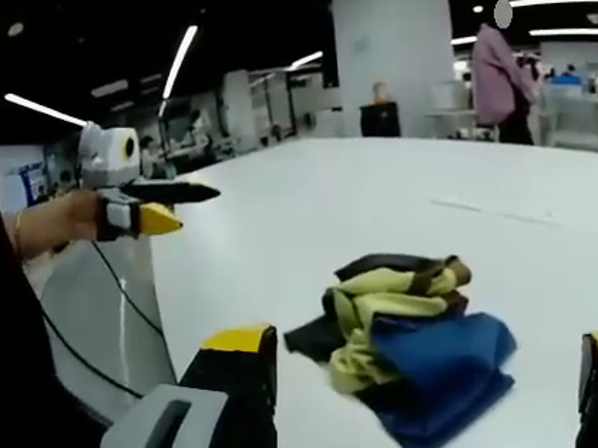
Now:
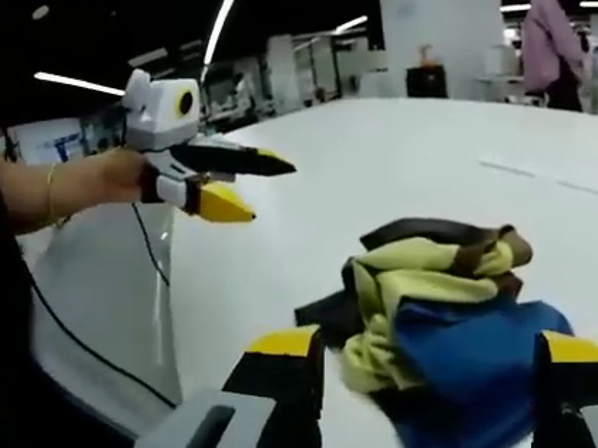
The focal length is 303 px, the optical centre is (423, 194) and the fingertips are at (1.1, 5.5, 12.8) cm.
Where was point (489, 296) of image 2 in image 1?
[440, 310]
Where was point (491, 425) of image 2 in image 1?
[450, 406]
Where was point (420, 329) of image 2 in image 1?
[391, 335]
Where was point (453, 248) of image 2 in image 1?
[410, 274]
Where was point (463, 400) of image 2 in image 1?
[428, 388]
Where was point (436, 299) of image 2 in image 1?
[400, 313]
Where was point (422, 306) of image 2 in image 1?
[390, 318]
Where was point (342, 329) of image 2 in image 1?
[327, 345]
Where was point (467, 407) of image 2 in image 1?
[431, 394]
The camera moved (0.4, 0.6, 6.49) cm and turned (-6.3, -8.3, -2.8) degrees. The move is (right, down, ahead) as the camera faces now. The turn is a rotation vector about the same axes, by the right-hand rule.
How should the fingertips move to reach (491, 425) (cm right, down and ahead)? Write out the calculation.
Match in image 1: (450, 406)
Lens distortion: too large to triangulate
Depth ≈ 13.5 cm
Right of the camera ≈ 4.0 cm
Down from the camera ≈ 13.5 cm
Offset = (right, down, depth) - fingertips = (4.0, 13.5, 13.5) - (1.1, 5.5, 12.8) = (2.9, 8.0, 0.7) cm
If I closed now, would that point be between the fingertips? no
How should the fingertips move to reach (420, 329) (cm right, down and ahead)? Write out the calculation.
Match in image 1: (391, 335)
Lens distortion: too large to triangulate
Depth ≈ 16.8 cm
Right of the camera ≈ -0.1 cm
Down from the camera ≈ 8.0 cm
Offset = (right, down, depth) - fingertips = (-0.1, 8.0, 16.8) - (1.1, 5.5, 12.8) = (-1.2, 2.5, 4.0) cm
If I closed now, would that point be between the fingertips? no
